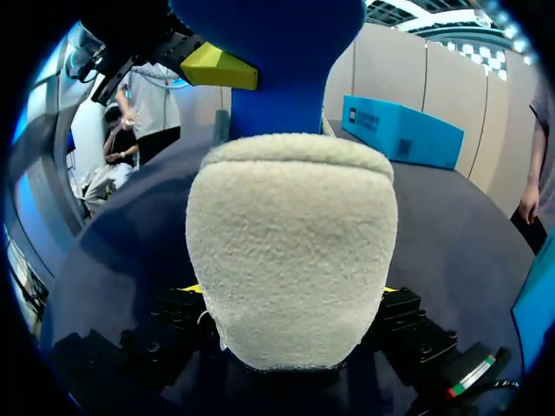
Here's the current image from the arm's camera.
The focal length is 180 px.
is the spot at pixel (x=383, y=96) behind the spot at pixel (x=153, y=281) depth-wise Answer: Yes
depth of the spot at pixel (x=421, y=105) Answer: Close to 1.294 m.
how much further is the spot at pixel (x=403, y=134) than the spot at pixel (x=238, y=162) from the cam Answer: Depth difference is 0.290 m.
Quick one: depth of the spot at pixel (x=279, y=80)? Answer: About 0.072 m.
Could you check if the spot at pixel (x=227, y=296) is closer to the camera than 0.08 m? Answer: Yes
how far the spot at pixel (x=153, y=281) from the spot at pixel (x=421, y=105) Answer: Around 2.256 m, point to point.
